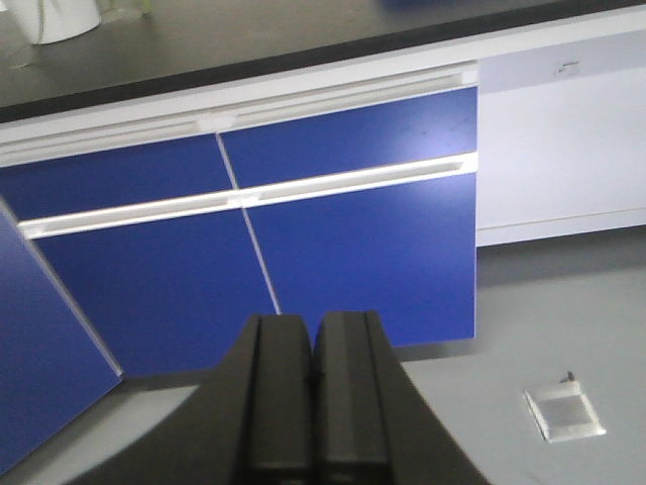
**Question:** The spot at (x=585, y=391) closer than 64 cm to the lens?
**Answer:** no

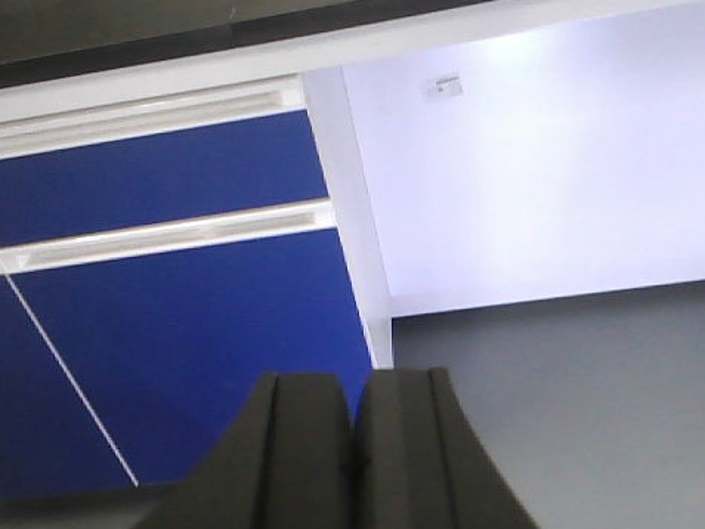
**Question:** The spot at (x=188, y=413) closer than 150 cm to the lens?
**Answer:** yes

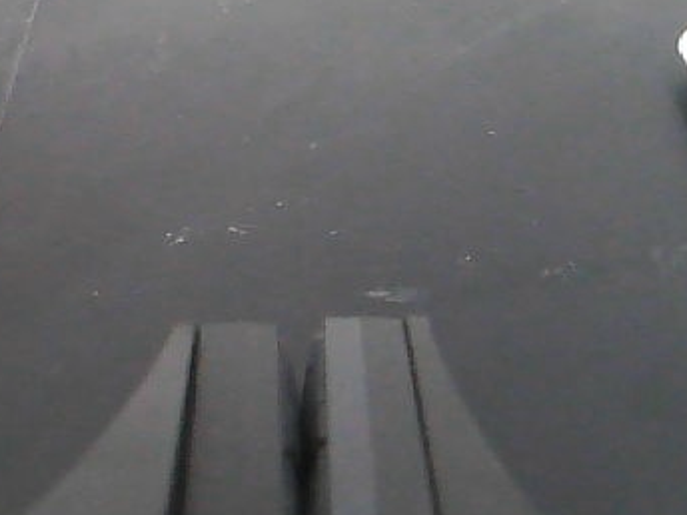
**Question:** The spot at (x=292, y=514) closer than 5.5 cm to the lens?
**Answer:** no

